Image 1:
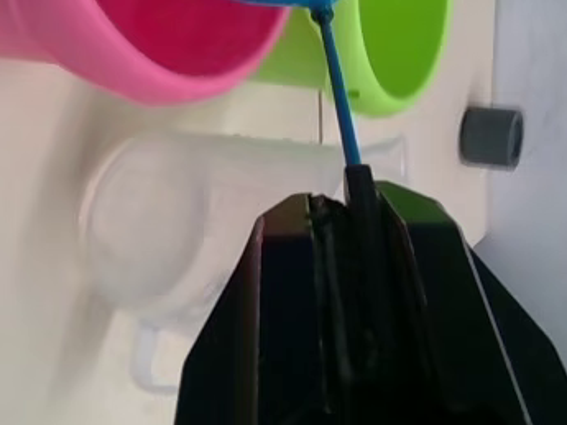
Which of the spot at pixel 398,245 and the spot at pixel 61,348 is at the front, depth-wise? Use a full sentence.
The spot at pixel 398,245 and the spot at pixel 61,348 differ in depth, and the closer of them is the spot at pixel 398,245.
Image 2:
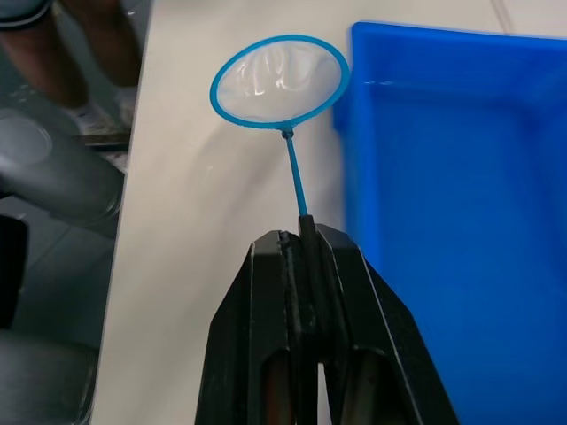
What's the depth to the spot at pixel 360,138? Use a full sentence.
The range from the camera to the spot at pixel 360,138 is 8.1 inches.
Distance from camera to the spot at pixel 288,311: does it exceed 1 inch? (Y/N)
Y
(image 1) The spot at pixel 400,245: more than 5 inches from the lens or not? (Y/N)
N
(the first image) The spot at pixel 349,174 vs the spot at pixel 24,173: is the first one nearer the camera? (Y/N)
Y
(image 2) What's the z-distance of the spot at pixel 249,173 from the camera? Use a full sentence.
The spot at pixel 249,173 has a depth from the camera of 10.4 inches.
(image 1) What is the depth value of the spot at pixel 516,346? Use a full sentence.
The distance between the lens and the spot at pixel 516,346 is 2.4 inches.
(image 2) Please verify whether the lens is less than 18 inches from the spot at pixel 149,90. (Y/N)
Y
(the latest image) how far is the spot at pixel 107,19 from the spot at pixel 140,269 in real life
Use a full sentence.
Measured in 3D, the distance from the spot at pixel 140,269 to the spot at pixel 107,19 is 34.7 inches.
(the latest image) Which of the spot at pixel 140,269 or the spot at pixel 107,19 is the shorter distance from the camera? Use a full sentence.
Between the spot at pixel 140,269 and the spot at pixel 107,19, the one that comes first in depth is the spot at pixel 140,269.
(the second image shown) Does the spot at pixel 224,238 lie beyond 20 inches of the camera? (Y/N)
N
